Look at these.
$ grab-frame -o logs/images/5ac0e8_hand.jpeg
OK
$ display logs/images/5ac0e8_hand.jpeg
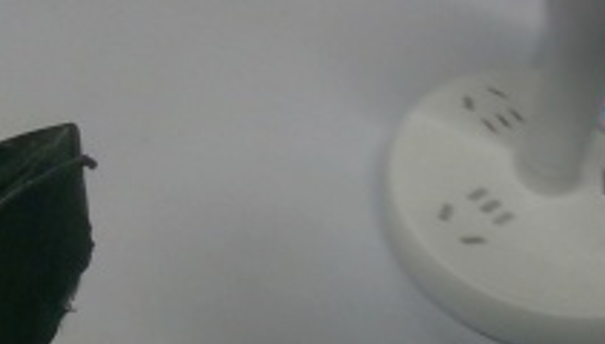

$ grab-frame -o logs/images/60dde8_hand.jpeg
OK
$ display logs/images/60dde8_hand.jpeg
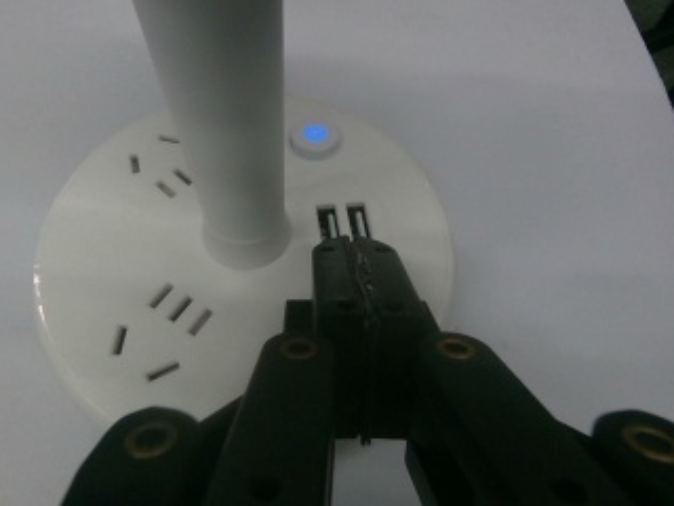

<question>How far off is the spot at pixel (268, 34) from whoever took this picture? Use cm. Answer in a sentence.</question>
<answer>I'd estimate 7 centimetres.</answer>
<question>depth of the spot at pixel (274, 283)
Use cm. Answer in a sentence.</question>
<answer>It's 12 centimetres away.</answer>
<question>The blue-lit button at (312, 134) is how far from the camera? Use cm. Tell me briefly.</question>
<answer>Roughly 15 centimetres.</answer>
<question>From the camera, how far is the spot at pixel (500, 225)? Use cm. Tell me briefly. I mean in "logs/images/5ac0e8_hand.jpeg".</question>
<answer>Somewhere near 21 centimetres.</answer>
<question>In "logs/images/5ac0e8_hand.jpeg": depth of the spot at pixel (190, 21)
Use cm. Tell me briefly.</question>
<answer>Maybe 34 centimetres.</answer>
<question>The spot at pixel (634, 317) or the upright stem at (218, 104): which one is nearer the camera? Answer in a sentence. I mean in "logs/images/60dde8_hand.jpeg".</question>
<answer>That would be the upright stem at (218, 104).</answer>
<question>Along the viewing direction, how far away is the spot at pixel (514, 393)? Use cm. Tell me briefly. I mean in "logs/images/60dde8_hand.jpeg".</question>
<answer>6 centimetres, roughly.</answer>
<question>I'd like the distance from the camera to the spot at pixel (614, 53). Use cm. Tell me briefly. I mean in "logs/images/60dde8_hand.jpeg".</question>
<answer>About 24 centimetres from the camera.</answer>
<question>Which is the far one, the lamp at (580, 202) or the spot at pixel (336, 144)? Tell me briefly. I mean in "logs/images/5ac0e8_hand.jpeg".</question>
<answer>Looks like the spot at pixel (336, 144).</answer>
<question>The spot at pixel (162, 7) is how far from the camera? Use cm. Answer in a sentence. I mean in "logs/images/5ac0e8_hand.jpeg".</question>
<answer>The camera is 35 centimetres from the spot at pixel (162, 7).</answer>
